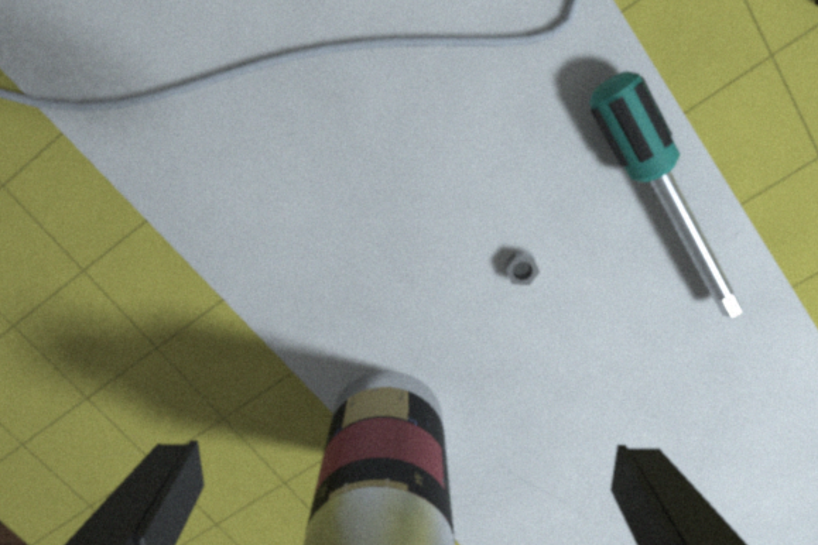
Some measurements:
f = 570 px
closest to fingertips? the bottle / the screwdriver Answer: The bottle.
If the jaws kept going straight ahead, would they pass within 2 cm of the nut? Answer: Nope.
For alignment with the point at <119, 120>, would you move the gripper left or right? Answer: Left.
